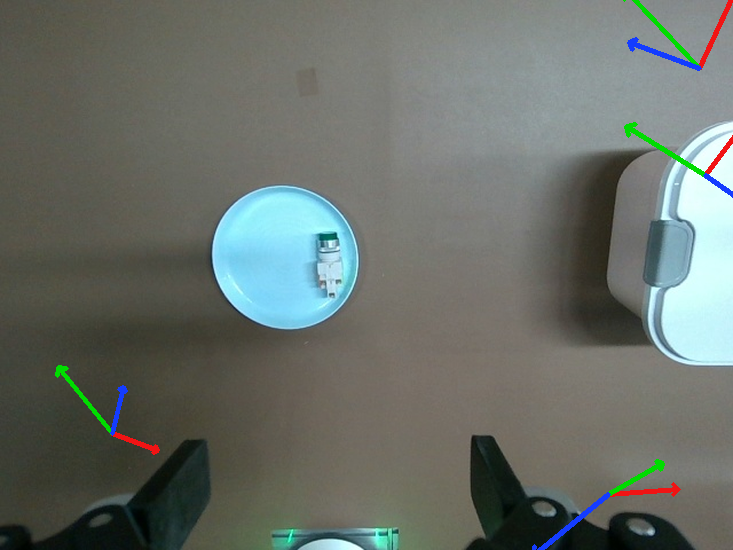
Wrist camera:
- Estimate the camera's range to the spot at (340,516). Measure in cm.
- 67.3 centimeters.
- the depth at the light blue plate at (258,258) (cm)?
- 57.2 centimeters.
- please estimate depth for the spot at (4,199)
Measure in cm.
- 55.9 centimeters.
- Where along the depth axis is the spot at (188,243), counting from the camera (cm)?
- 57.2 centimeters.
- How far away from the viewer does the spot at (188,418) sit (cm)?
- 63.3 centimeters.
